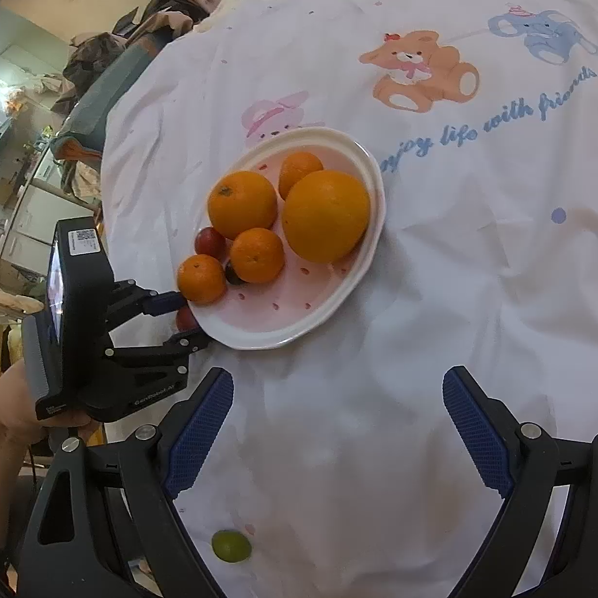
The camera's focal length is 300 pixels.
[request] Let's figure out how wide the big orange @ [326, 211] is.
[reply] Around 5.4 cm, I'd say.
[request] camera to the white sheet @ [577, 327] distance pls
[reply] 12.9 cm, roughly.
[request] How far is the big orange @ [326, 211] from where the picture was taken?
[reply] The camera is 17.4 cm from the big orange @ [326, 211].
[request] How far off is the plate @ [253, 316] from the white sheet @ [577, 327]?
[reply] approx 23.2 cm
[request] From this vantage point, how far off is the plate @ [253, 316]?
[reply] I'd estimate 23.8 cm.
